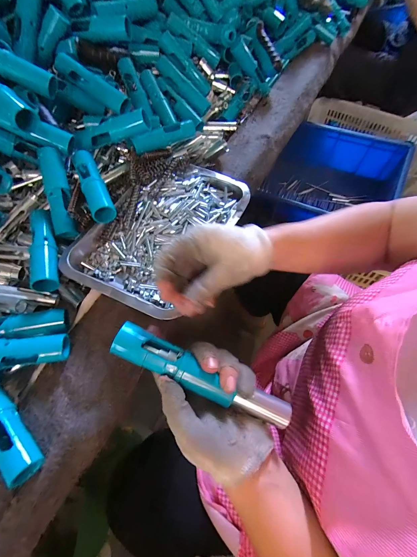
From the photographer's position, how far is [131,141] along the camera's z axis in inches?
15.46

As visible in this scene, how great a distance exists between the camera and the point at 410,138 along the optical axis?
107.5cm

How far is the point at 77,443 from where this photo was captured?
260mm

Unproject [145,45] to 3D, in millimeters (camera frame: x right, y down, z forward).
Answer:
(-123, -456, 492)

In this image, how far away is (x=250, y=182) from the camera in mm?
467

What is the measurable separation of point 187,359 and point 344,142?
0.82 meters

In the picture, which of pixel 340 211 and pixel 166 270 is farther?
pixel 340 211

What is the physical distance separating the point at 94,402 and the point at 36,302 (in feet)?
0.50

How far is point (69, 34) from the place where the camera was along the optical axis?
1.348 ft

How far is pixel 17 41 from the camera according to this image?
378 mm

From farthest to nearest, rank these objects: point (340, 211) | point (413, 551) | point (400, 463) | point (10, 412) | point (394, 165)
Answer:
point (394, 165), point (340, 211), point (10, 412), point (400, 463), point (413, 551)

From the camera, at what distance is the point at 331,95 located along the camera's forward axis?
111.8 centimetres

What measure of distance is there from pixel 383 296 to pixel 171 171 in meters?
0.34

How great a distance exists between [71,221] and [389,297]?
380mm

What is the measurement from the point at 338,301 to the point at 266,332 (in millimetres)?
489

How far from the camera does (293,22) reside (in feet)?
2.11

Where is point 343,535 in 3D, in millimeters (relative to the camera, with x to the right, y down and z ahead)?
(95, 179, 176)

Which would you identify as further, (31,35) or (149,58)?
(149,58)

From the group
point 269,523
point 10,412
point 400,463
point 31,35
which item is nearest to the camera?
point 400,463

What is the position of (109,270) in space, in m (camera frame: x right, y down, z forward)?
(-0.133, -0.011, 0.338)

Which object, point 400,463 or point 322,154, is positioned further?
point 322,154

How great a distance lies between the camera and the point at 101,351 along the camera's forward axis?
11.78 inches

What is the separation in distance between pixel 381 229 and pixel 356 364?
0.17 metres
